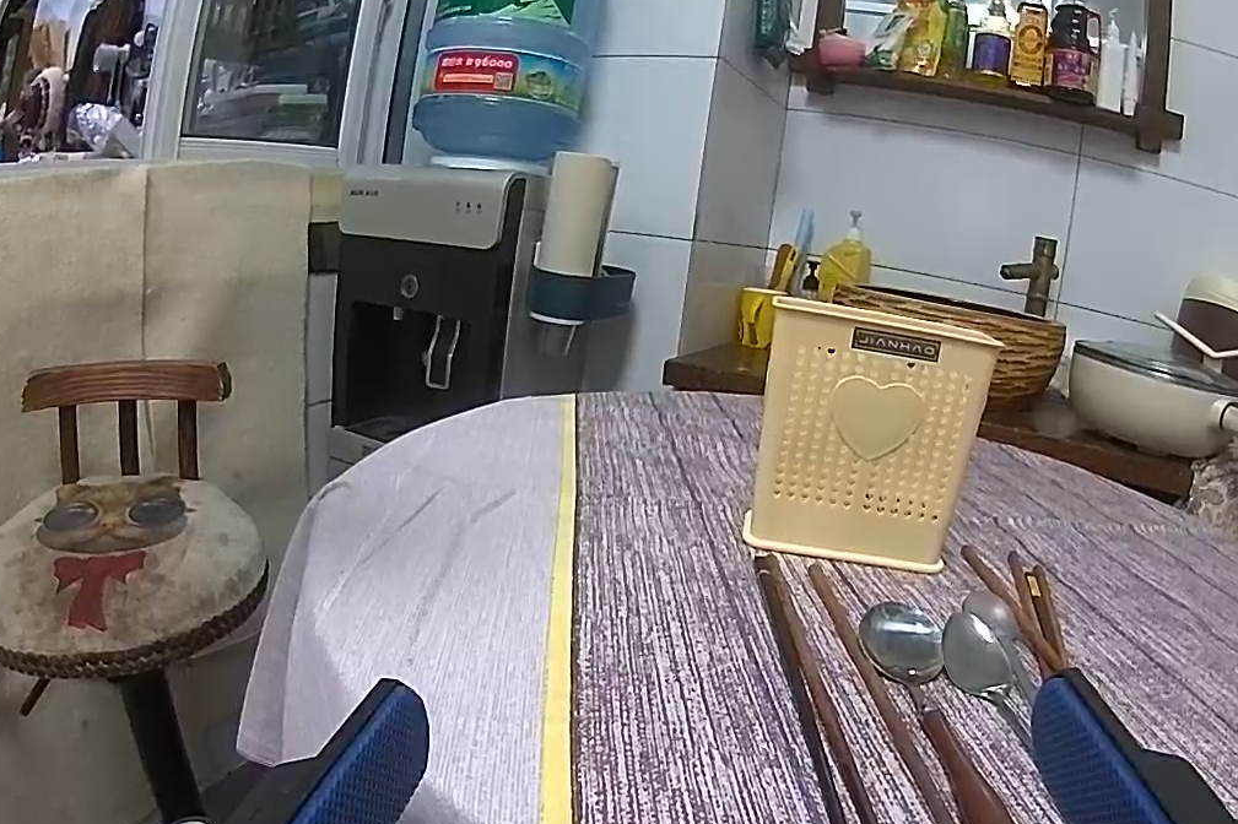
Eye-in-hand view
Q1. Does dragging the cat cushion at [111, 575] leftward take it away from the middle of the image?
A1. yes

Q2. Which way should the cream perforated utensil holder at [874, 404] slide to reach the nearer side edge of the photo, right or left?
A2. right

